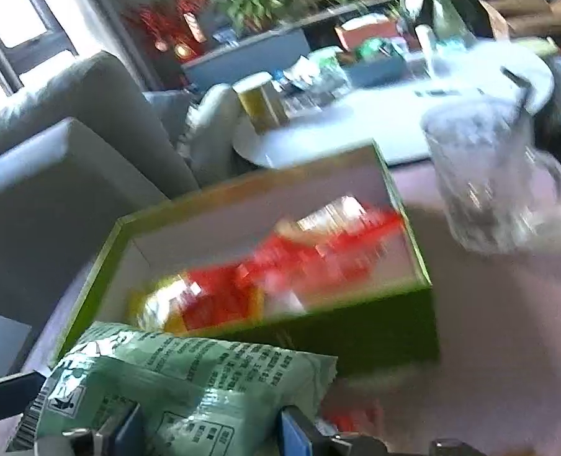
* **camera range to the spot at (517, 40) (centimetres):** 166.7
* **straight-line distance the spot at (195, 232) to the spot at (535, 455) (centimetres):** 37.1
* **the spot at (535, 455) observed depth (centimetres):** 20.3
